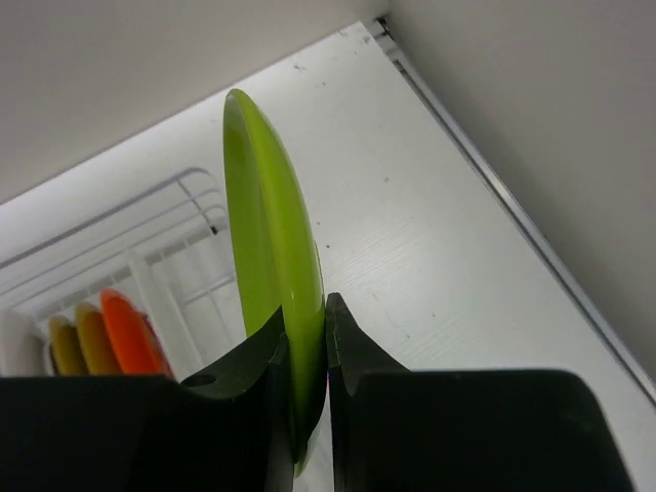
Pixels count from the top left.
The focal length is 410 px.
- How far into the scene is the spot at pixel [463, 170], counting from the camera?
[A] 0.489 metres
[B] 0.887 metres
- A
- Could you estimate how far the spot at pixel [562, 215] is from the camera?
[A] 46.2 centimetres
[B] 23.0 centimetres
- A
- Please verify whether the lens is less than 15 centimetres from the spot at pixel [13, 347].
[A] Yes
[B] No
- B
